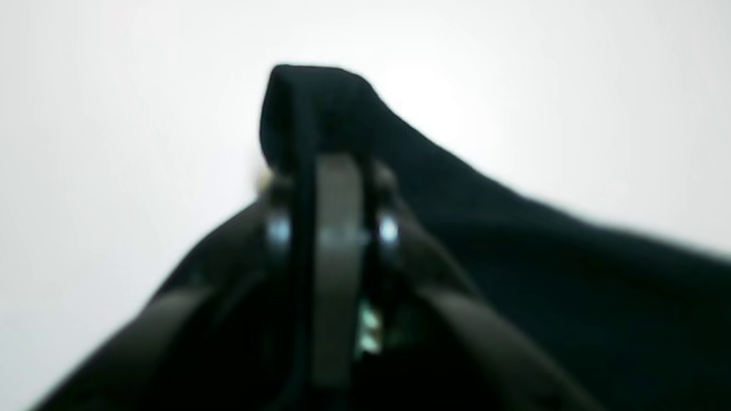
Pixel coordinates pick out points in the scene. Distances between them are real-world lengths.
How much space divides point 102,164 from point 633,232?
0.472ft

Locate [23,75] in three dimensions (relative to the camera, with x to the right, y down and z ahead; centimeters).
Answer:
(-9.7, -3.7, 14.8)

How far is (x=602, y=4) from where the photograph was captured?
0.554 ft

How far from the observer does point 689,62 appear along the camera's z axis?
16.7 centimetres

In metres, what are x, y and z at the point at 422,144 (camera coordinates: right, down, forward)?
(0.015, -0.016, 0.151)

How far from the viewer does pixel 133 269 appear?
140mm

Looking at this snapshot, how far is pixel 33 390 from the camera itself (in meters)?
0.131

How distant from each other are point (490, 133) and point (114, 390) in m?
0.123

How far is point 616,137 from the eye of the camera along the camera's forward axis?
0.525 ft

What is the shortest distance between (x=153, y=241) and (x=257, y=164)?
0.035 meters

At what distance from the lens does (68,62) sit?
15.0 centimetres

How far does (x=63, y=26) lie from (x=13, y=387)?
101mm

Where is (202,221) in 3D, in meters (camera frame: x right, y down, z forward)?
(-0.044, 0.004, 0.144)

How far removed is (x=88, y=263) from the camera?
0.139m

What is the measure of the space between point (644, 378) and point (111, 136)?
0.155m

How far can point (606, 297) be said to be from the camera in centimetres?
14.6

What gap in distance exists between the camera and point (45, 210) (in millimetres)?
141

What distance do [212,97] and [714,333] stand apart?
5.80 inches
